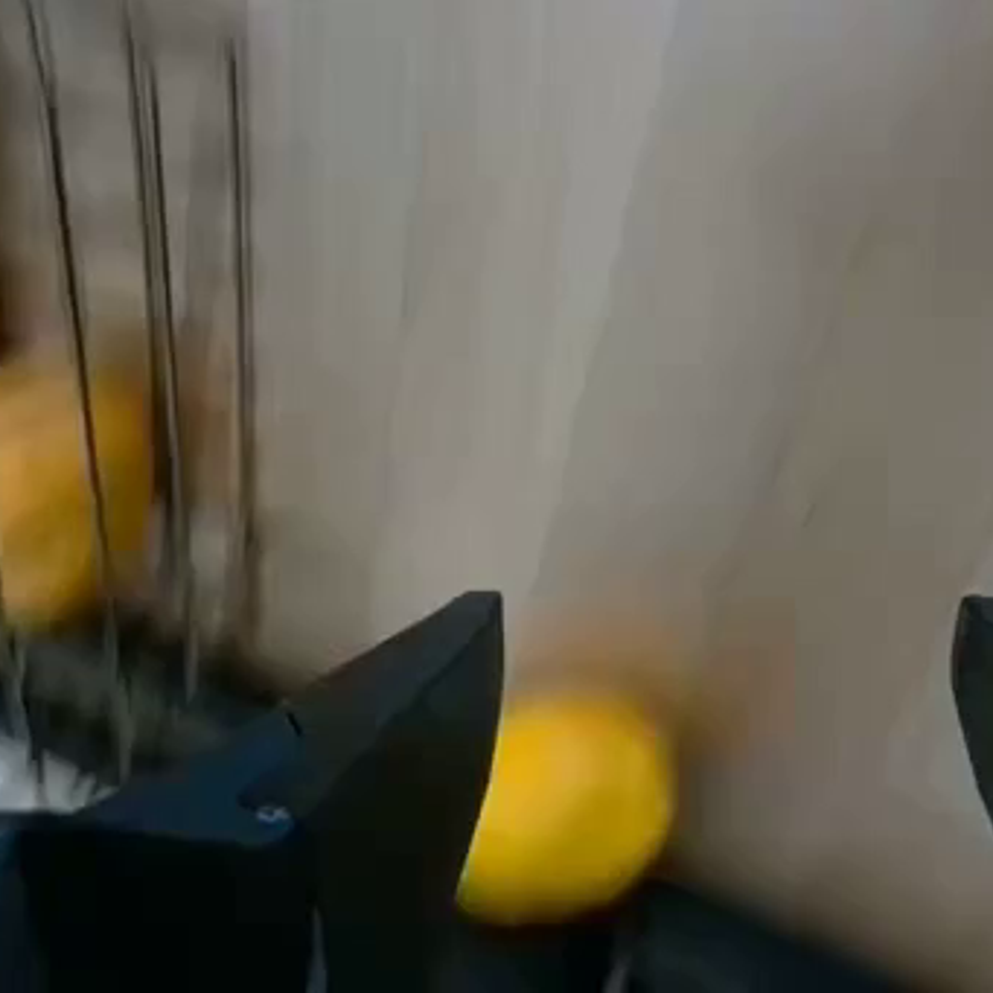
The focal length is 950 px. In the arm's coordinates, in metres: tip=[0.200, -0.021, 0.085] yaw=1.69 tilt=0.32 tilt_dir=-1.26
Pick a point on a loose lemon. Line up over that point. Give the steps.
Loose lemon: pixel (563, 802)
Going straight down, the gripper lands at: (813, 389)
Offset right in the picture ≈ -0.050 m
Offset up in the picture ≈ -0.103 m
Picture right, in the arm's axes = (cos(yaw), sin(yaw)) = (cos(1.69), sin(1.69)) = (-0.119, 0.993)
Picture up, in the arm's axes = (-sin(yaw), cos(yaw)) = (-0.993, -0.119)
Move = offset right · picture right + offset up · picture up = -0.050 · (-0.119, 0.993) + (-0.103) · (-0.993, -0.119) = (0.108, -0.037) m
Goal = tip + move = (0.200, -0.021) + (0.108, -0.037) = (0.308, -0.058) m
Length of the move = √(0.108² + (-0.037)²) = 0.114 m
Lined up already (within 0.02 m)? 0.114 ≥ 0.02, so no
